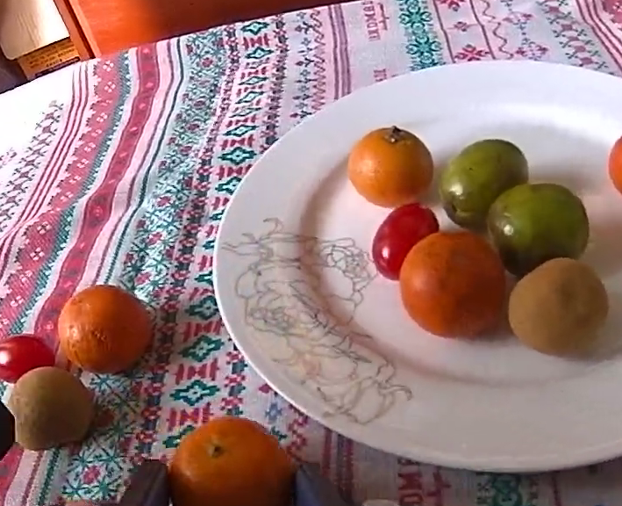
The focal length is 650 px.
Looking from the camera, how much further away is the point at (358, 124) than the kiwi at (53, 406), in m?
0.088

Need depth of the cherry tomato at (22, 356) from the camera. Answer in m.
0.215

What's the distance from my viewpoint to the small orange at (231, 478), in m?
0.129

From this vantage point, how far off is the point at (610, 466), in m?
0.153

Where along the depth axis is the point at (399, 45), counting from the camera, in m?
0.336

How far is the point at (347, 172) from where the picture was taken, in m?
0.260

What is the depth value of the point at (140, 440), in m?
0.193

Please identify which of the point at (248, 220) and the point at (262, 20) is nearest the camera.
point at (248, 220)

